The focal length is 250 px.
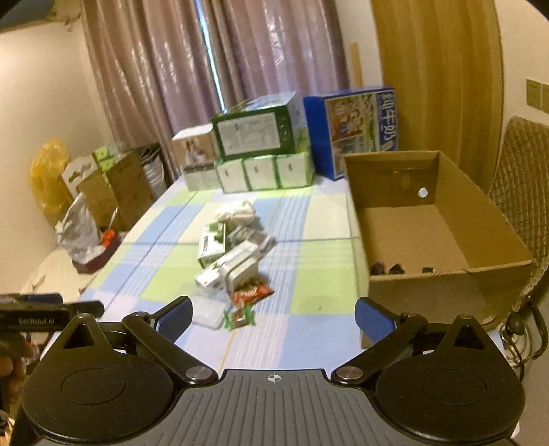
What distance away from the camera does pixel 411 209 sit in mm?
497

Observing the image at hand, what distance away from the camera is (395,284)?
8.50 inches

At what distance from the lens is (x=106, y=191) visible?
3.739 feet

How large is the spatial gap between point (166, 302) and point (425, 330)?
43.3 cm

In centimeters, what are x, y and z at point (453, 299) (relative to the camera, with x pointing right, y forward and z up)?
(18.8, 21.6, -6.5)

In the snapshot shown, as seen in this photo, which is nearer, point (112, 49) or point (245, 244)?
point (245, 244)

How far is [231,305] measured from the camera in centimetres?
39.5

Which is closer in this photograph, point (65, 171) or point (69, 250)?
point (69, 250)

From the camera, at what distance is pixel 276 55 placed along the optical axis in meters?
1.25

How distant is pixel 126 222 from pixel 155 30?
130.0 centimetres

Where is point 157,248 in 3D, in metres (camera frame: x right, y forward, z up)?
(-0.275, 0.567, -0.027)

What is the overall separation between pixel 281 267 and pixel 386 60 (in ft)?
2.26

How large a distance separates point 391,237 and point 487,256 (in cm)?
19.3

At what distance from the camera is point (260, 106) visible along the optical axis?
0.58 metres

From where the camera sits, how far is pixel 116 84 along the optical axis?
1.45 metres

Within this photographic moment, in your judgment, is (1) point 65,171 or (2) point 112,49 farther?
(2) point 112,49

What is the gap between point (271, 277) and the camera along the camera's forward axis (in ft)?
1.42

